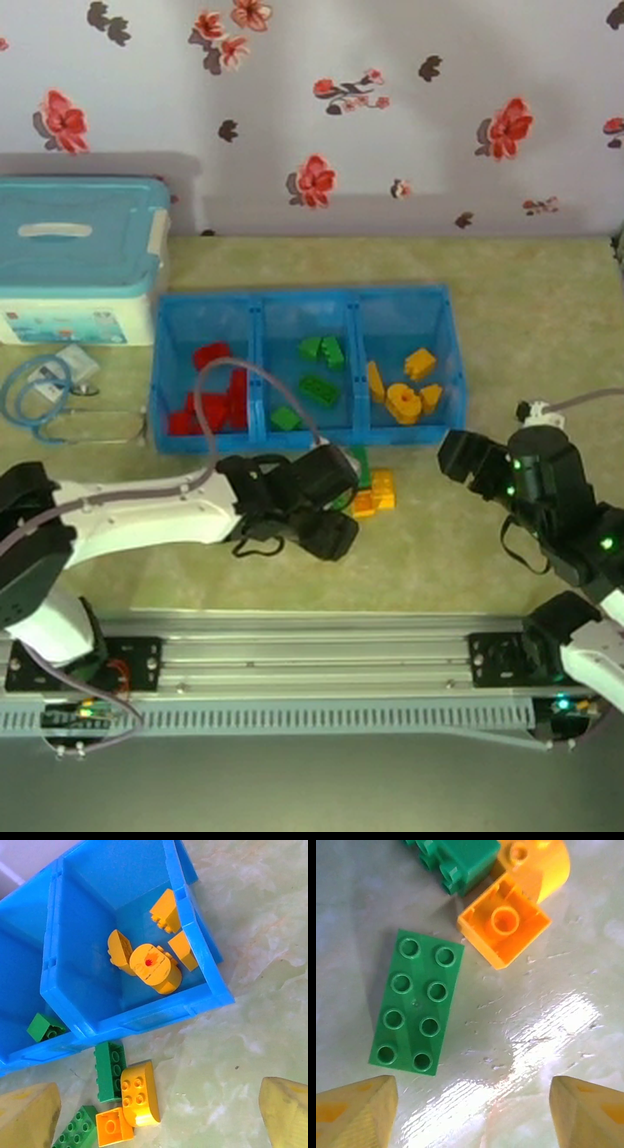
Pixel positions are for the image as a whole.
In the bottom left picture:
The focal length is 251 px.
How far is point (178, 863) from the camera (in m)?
0.21
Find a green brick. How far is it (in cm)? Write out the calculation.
Location: (109, 1069)
Edge pixels: (108, 1041), (113, 1100)
Apparent size = sqrt((113 - 108)**2 + (1100 - 1041)**2) = 59 px
Physical size ~ 6.4 cm
Distance from the camera = focal length * physical size / apparent size = 251 * 6.4 / 59 = 27.2 cm
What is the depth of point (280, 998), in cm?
24.0
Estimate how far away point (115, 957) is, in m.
0.32
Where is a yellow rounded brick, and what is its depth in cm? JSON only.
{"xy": [139, 1094], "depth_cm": 25.4}
